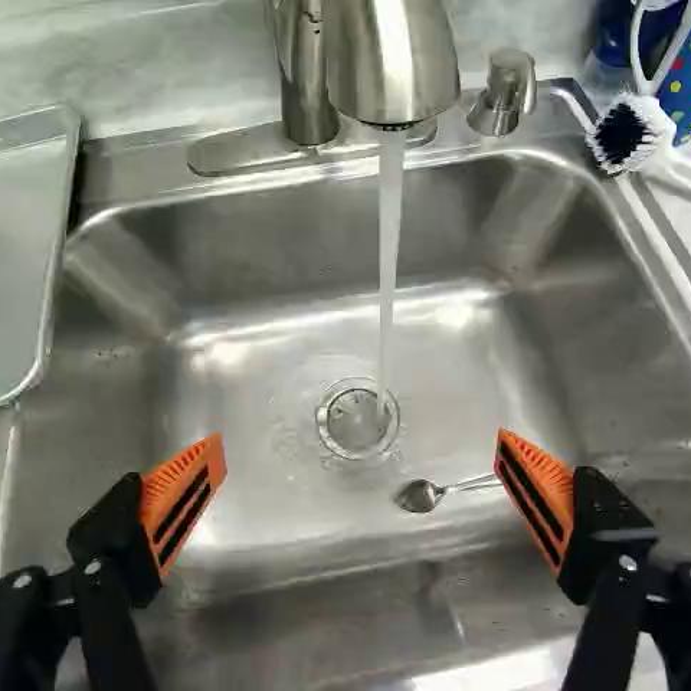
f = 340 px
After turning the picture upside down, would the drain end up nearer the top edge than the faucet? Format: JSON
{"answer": "yes"}
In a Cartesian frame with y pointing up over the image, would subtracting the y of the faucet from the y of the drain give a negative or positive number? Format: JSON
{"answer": "negative"}
